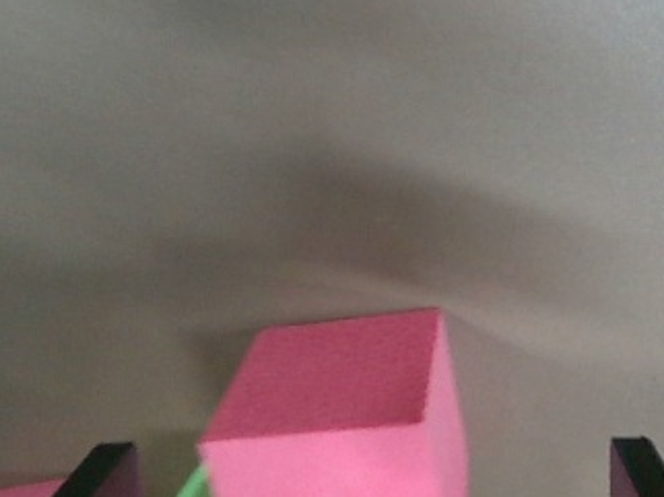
Checking alignment with the pink block @ x=335, y=438: does the arm go left or right? Reply in plain English.

Left!

